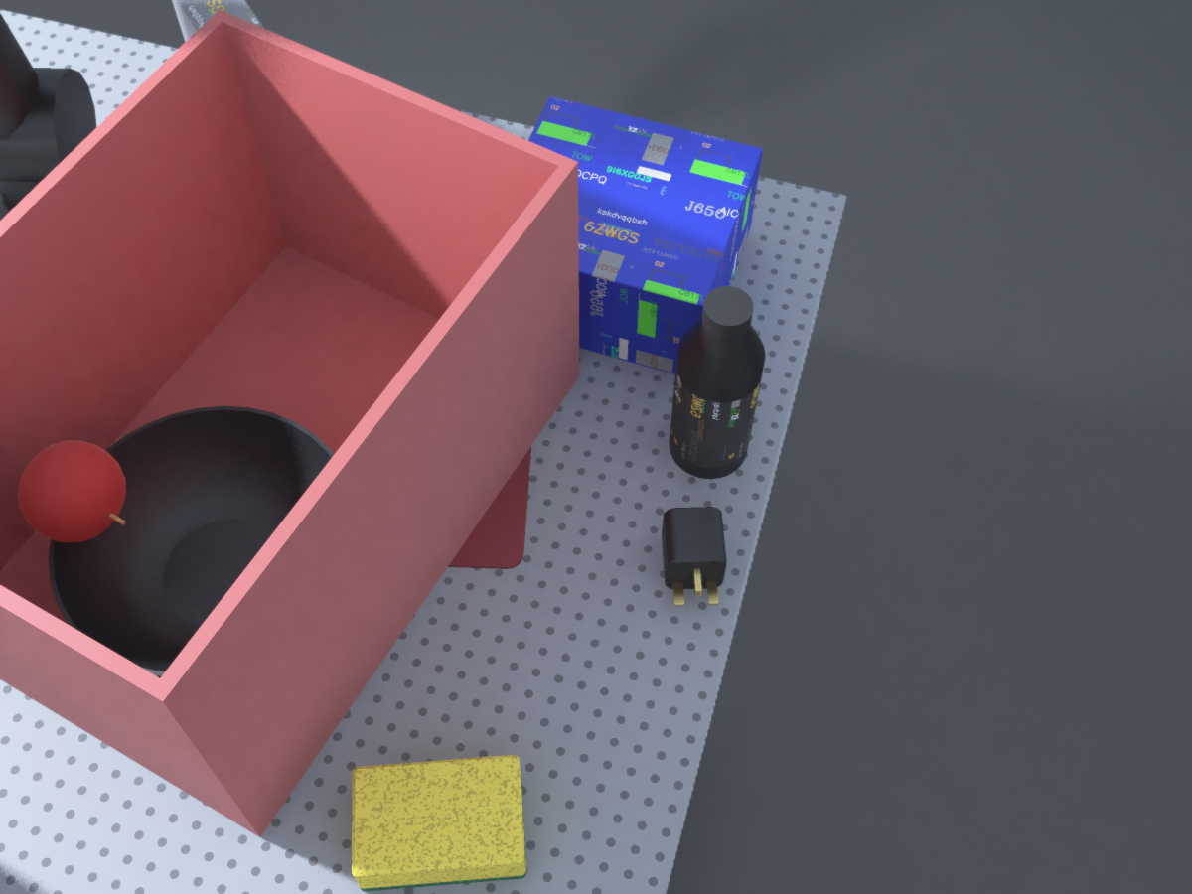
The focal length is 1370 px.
Which is the more faraway one, the box at (650,224) or the surface at (805,160)?
the surface at (805,160)

Which is the more faraway one, the surface at (933,66) or the bottle at (716,386)?
the surface at (933,66)

I'd like the distance from the camera to the sponge at (437,822). A rough figure will do.
783 millimeters

What's the distance to the charger at (693,551) from the camera position? A rough figure will do.
869 millimeters

Quick one: depth of the surface at (298,681)? A rough figure will do.
760 millimeters

In this picture, how far from the camera is the surface at (197,611)? A rough figure will do.
881 millimeters

Quick one: depth of the surface at (664,527)? A rough figure will do.
888 millimeters

